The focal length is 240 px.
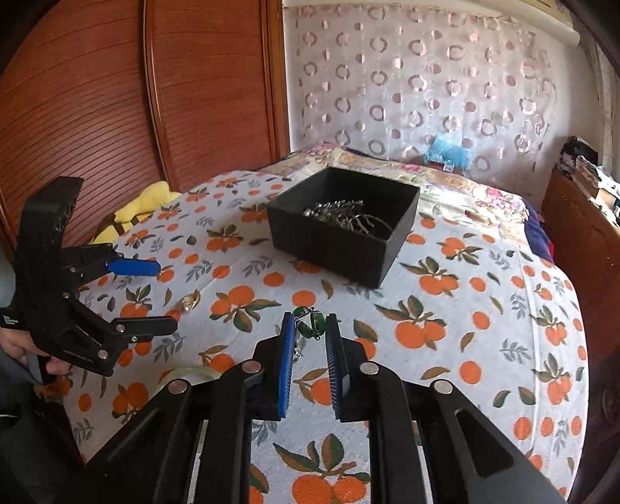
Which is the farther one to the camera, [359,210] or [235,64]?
[235,64]

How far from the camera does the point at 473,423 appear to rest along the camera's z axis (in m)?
0.04

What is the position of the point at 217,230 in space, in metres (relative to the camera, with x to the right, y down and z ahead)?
(-0.126, -0.031, 0.311)

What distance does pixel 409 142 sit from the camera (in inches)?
69.44

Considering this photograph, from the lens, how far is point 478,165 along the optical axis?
59.72 inches

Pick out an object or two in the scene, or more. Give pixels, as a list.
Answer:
- ring [190,301]
- wooden headboard [116,115]
- green-beaded chain [309,326]

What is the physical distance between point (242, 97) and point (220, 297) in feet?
3.83

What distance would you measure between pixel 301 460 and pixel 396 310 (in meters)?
0.14

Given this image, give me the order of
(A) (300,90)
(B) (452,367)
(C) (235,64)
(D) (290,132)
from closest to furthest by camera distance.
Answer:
(B) (452,367) < (C) (235,64) < (A) (300,90) < (D) (290,132)

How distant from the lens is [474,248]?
0.25m

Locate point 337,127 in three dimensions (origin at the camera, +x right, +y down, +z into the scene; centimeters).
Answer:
(25.4, -113.8, 198.8)

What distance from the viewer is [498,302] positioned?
0.19 metres

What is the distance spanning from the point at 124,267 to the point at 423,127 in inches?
82.39

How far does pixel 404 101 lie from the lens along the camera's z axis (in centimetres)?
156.6

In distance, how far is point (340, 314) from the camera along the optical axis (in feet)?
0.65

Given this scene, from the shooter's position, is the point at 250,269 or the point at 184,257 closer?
the point at 250,269

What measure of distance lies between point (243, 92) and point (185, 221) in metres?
1.02

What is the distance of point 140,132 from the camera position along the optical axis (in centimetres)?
65.9
